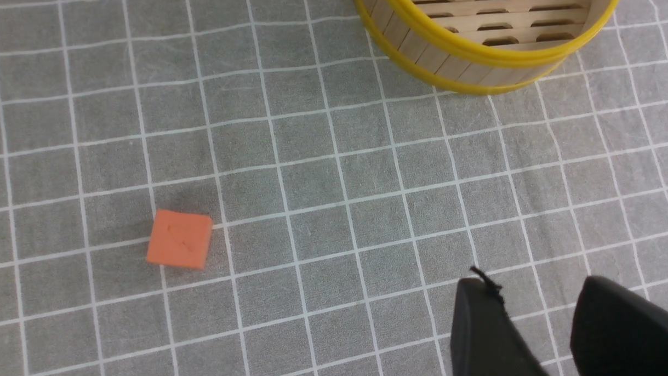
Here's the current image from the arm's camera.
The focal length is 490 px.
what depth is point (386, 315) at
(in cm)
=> Maybe 38.8 centimetres.
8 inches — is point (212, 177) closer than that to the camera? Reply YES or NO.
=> NO
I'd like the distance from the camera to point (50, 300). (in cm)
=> About 35.4 centimetres.
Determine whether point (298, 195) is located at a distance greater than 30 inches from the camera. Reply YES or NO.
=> NO
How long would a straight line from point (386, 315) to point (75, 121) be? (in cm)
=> 28.2 centimetres
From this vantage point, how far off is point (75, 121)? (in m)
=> Roughly 0.384 metres.
